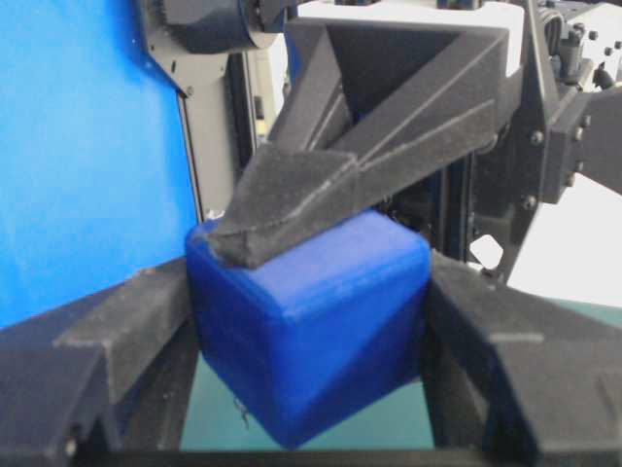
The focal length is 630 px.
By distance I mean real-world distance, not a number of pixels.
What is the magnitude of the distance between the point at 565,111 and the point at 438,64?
0.079m

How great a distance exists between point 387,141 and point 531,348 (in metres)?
0.065

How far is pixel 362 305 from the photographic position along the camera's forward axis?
122 millimetres

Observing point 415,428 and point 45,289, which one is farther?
point 415,428

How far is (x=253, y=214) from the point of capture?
0.403 feet

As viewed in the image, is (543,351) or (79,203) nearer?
(543,351)

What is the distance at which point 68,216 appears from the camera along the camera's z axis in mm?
491

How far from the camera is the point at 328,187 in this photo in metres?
0.129

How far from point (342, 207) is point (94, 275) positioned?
0.441 m

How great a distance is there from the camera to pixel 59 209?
480 millimetres

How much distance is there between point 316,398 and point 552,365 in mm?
55

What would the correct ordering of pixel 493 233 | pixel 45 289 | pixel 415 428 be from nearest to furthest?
pixel 493 233
pixel 45 289
pixel 415 428

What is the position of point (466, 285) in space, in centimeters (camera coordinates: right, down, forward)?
(3.0, 0.8, 11.9)

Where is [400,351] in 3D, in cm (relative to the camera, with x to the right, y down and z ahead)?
(2.0, 2.3, 13.6)

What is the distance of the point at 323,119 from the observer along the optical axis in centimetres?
15.5

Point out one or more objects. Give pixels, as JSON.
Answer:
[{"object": "block", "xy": [311, 321]}]

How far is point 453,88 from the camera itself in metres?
0.147

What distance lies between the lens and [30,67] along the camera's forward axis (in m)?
0.433
